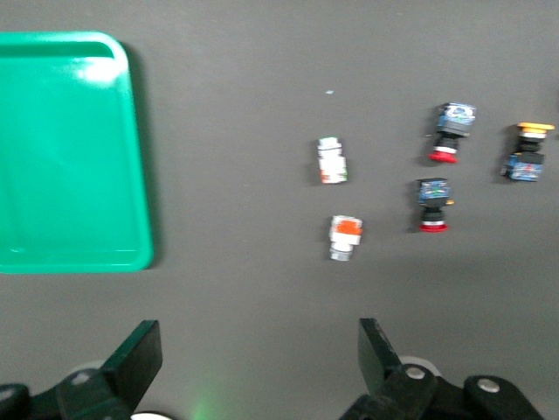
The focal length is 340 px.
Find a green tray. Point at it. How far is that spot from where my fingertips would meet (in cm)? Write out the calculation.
Where the fingertips would meet: pixel (260, 341), depth ≈ 16.4 cm
Green tray: pixel (79, 260), depth ≈ 51.6 cm
Forward = object depth - fingertip depth = 51.6 - 16.4 = 35.2 cm
Right of the fingertips ≈ -30.2 cm
Down from the fingertips ≈ 0.9 cm
Straight-line distance = √(forward² + right² + down²) = √(35.2² + (-30.2)² + 0.9²) = 46.4 cm
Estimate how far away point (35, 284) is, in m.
0.55
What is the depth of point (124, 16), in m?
0.45
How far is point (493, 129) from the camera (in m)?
0.47
